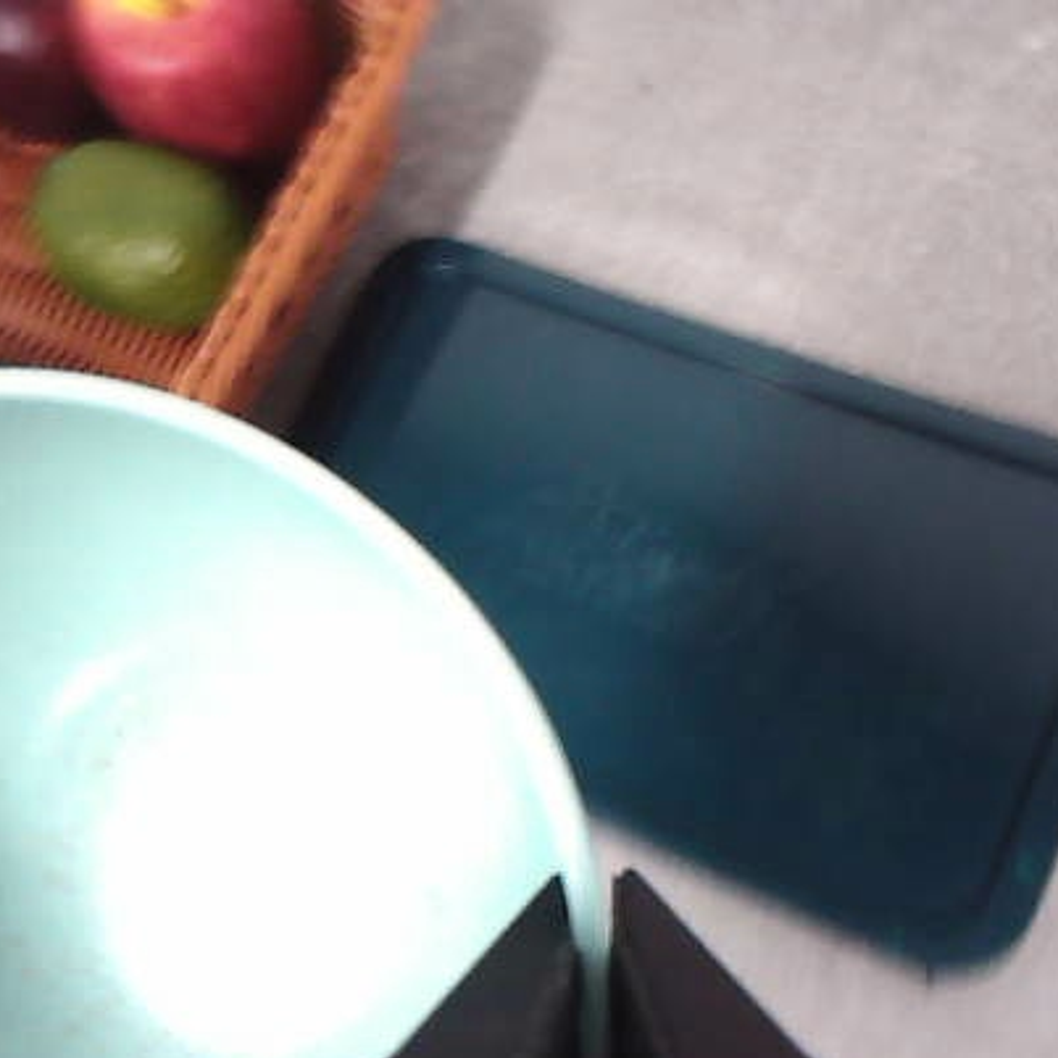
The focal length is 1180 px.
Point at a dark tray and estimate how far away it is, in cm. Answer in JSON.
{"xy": [822, 617], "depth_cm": 35.5}
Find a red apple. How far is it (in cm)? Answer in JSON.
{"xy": [203, 77], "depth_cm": 35.8}
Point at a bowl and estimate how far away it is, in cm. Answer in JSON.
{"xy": [143, 777], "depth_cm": 16.1}
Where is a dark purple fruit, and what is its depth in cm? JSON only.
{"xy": [9, 51], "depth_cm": 37.9}
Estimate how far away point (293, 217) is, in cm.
34.7
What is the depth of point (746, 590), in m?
0.360
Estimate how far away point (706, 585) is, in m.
0.362
